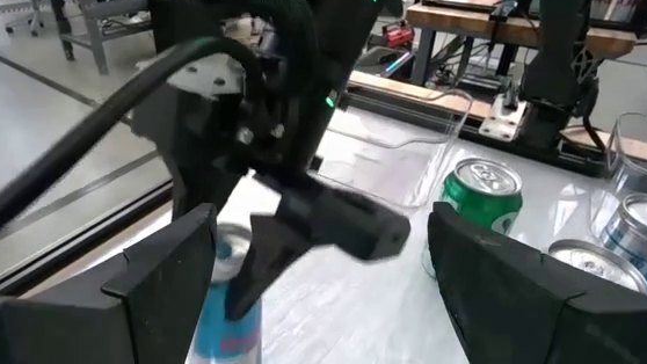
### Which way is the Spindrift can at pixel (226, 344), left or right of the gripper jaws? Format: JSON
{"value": "left"}

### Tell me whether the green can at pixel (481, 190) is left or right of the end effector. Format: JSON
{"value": "right"}

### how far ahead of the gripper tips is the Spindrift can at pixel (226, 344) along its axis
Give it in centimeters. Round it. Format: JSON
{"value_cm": 7}

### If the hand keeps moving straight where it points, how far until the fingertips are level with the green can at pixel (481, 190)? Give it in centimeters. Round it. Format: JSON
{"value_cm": 19}

